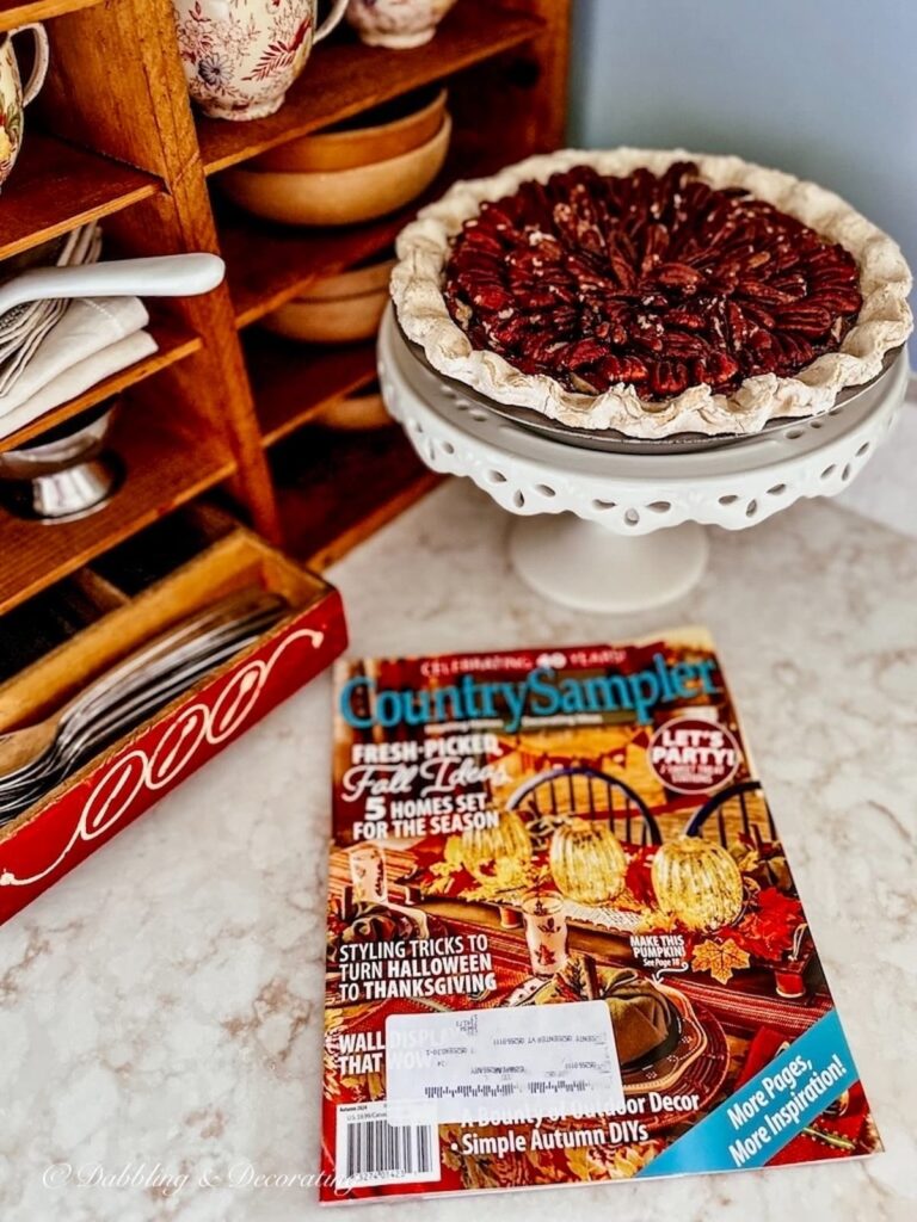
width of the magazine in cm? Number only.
23.7

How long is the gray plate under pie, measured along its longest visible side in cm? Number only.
22.5

